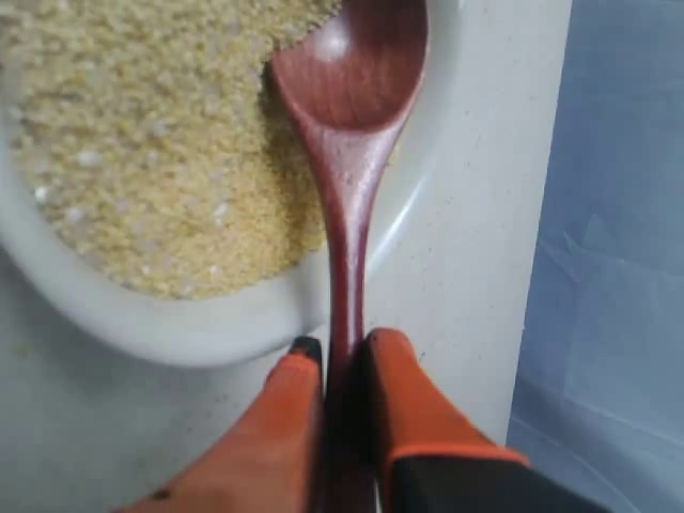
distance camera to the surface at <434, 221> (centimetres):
30.2
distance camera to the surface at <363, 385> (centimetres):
10.7
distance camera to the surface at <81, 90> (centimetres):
8.2
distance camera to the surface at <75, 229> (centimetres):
8.8
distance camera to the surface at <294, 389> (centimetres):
9.2
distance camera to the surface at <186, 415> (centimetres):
19.6
